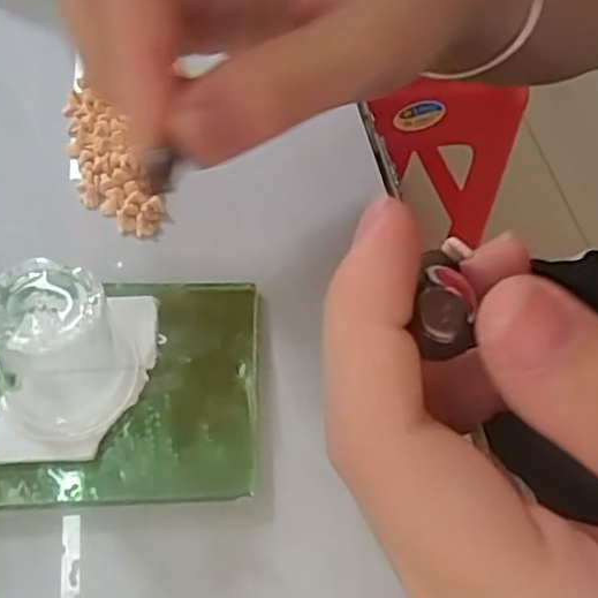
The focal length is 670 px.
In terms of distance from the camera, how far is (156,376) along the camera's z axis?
185mm

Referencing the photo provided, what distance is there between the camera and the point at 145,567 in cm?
16.5

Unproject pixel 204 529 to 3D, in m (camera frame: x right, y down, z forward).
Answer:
(-0.025, 0.057, 0.172)

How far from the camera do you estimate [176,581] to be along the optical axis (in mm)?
164

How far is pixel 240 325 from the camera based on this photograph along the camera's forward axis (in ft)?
0.65

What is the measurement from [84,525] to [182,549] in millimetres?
25

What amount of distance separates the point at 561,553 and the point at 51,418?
12.2 cm

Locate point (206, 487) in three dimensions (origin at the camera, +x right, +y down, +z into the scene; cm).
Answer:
(-2.5, 4.7, 17.2)

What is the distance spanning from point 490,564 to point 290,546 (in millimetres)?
81

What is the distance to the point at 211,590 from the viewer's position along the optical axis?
164 mm

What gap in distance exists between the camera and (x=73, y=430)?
0.17 meters

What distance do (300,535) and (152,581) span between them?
0.04m

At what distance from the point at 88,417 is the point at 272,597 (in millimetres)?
63

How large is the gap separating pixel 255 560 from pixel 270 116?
0.11 m

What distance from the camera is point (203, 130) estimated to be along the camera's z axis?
0.443 ft

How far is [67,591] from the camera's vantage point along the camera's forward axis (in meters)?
0.16

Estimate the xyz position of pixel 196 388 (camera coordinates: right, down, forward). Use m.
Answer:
(-0.030, 0.024, 0.185)

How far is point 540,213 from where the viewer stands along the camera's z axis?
1.37 metres
